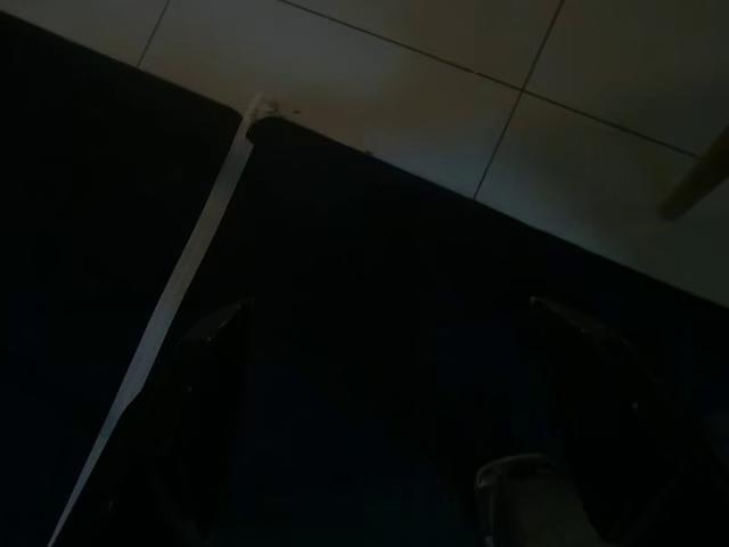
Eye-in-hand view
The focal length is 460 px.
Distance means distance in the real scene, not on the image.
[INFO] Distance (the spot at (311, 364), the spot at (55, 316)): 41.3 cm
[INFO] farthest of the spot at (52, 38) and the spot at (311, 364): the spot at (52, 38)
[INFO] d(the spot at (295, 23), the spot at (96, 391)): 66.8 cm
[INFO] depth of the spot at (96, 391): 68.5 cm
